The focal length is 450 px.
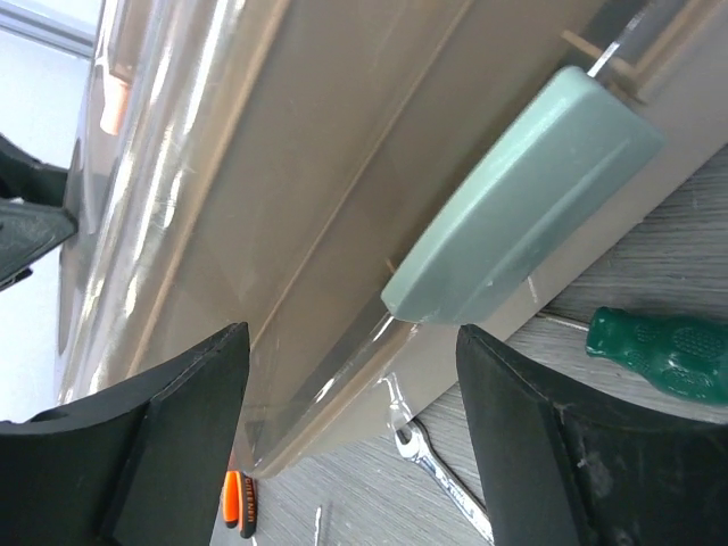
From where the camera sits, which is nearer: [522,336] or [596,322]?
[596,322]

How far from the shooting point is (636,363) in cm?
18.5

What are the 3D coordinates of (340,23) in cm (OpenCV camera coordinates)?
(-0.4, -6.2, 10.7)

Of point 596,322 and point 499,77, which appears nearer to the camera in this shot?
point 499,77

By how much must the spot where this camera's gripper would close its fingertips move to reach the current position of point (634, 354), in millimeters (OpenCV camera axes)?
(117, 14, 35)

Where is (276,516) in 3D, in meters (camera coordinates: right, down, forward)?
(-0.082, 0.243, 0.451)

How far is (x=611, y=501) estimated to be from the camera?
0.201 feet

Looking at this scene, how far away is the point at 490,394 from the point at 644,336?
11.0cm

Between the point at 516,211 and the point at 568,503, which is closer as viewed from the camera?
the point at 568,503

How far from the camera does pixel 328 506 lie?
1.260 feet

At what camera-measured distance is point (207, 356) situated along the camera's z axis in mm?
110

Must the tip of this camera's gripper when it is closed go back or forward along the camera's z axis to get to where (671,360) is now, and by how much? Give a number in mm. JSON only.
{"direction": "forward", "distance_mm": 23}

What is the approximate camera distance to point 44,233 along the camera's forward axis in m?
0.233

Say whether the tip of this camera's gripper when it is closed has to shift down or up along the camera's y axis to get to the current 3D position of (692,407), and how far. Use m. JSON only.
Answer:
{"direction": "down", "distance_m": 0.038}

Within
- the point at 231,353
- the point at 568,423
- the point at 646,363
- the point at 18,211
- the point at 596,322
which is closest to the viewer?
the point at 568,423

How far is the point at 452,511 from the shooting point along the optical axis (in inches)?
11.08

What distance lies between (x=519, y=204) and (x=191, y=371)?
9.8cm

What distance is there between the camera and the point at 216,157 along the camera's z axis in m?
0.113

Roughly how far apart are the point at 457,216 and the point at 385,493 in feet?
0.882

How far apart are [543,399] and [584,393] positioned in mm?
10

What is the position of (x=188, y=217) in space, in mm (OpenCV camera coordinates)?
(-47, -17, 122)

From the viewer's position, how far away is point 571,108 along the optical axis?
109mm

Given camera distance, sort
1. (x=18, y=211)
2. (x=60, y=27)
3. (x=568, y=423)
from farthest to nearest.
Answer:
(x=60, y=27) → (x=18, y=211) → (x=568, y=423)

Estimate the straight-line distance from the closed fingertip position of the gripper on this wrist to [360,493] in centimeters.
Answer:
25.5

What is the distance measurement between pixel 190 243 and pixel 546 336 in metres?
0.196

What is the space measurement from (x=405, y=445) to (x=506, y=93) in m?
0.252

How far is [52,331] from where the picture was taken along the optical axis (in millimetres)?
670
